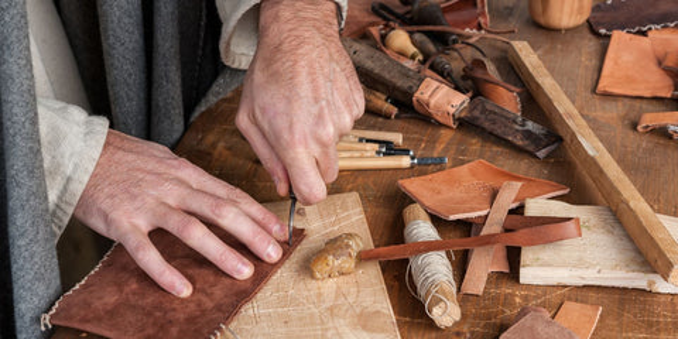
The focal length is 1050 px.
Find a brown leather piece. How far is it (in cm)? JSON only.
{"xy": [485, 240], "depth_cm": 103.6}
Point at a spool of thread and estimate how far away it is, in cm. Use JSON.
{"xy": [431, 270], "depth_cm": 100.9}
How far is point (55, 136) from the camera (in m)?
1.027
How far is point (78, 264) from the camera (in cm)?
127.3
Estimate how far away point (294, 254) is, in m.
1.065
